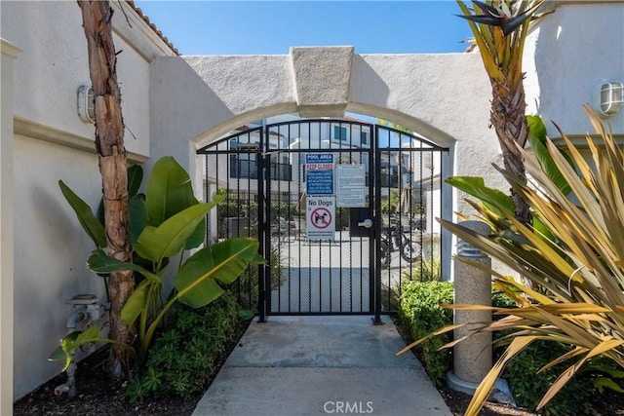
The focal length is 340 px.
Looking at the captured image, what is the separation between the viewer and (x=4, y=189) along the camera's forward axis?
2.34 metres

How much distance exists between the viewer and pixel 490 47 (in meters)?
3.84

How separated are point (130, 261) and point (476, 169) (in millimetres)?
4439

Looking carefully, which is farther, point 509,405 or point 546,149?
point 546,149

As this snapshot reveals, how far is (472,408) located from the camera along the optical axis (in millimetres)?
2193

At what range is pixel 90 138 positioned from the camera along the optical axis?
378 centimetres

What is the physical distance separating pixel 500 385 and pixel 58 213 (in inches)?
183

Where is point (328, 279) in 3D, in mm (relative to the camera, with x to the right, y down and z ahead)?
(372, 1644, 7953)

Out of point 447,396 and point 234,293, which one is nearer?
point 447,396

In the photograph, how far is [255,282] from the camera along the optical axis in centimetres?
586

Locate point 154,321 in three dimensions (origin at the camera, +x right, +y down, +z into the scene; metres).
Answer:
(-1.58, 1.14, 3.46)

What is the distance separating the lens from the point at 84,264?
3924 mm

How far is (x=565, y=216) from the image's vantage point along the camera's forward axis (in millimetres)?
2578

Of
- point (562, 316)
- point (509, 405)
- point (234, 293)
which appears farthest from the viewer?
point (234, 293)

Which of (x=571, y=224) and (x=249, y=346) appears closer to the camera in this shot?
(x=571, y=224)

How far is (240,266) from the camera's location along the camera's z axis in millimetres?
3547

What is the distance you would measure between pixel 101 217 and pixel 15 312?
3.79 feet

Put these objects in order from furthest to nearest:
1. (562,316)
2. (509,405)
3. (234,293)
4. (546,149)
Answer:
(234,293) > (546,149) > (509,405) > (562,316)

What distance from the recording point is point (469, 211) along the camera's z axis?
4.80 metres

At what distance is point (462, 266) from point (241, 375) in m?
2.53

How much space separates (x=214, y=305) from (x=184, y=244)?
847mm

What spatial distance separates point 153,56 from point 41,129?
226 centimetres

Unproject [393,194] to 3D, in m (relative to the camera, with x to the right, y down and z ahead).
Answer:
(3.35, -0.56, 14.16)
